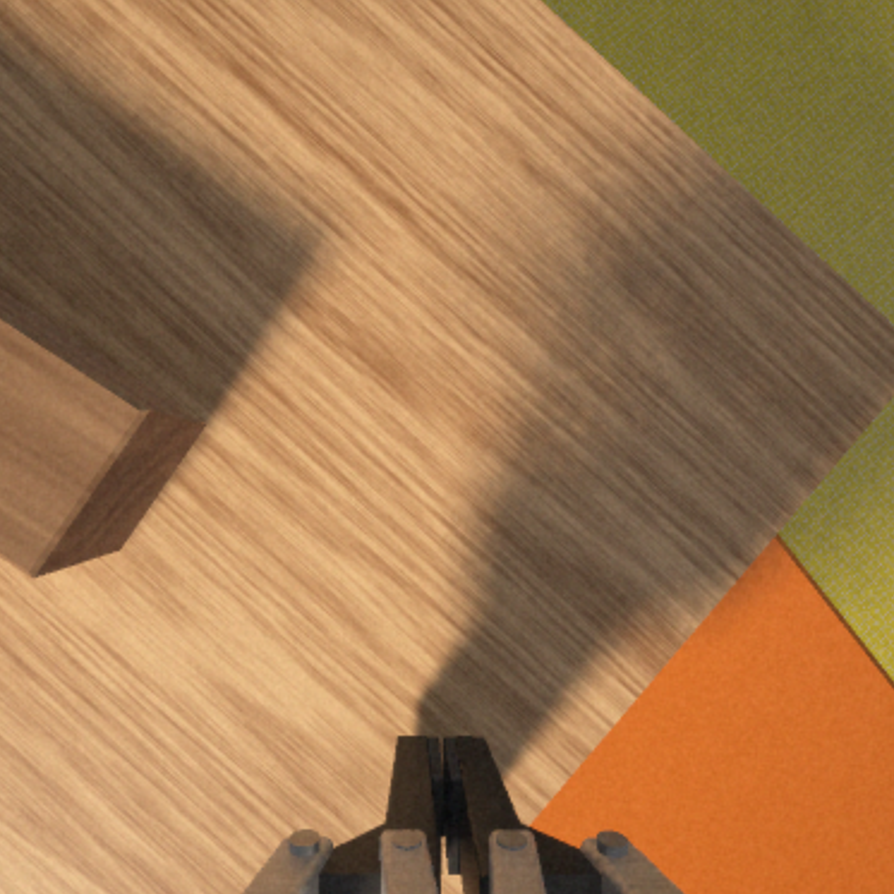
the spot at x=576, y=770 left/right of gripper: right
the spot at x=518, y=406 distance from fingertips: 8.1 cm
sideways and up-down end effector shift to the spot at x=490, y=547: 1.1 cm right and 4.7 cm up
